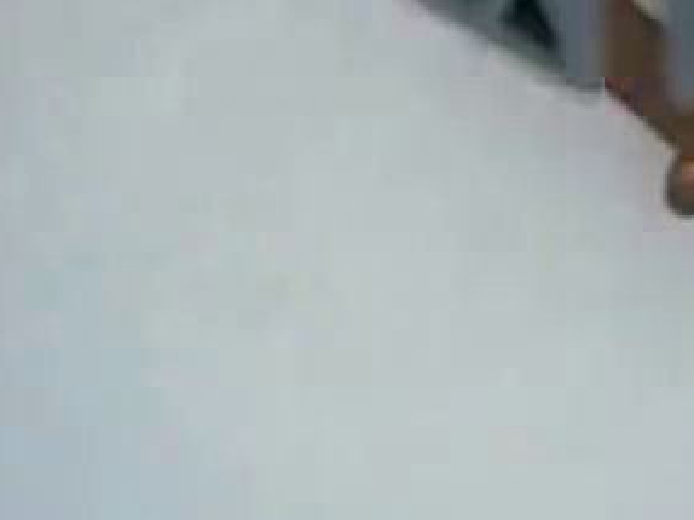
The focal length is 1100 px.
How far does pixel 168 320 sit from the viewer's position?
0.277 m

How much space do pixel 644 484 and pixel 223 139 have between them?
0.454 feet

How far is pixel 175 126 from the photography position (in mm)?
300

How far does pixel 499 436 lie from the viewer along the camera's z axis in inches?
10.42

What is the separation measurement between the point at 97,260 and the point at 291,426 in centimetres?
6.8

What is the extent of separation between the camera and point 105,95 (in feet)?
0.997

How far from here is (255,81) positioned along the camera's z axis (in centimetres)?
30.5

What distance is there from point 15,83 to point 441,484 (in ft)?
0.528

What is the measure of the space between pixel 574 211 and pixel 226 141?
0.094 metres

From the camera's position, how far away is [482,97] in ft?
0.991

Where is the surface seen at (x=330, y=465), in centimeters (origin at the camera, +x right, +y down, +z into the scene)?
(-0.4, 4.9, 26.2)

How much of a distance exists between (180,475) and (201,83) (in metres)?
0.110

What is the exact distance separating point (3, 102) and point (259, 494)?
0.435 ft

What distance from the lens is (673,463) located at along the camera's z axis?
0.262 meters

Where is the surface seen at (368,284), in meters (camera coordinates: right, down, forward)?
(0.006, 0.006, 0.280)

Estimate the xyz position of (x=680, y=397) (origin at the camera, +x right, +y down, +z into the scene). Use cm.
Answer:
(7.9, 3.3, 26.8)

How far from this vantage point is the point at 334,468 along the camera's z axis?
0.262m

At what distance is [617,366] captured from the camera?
27.1 cm
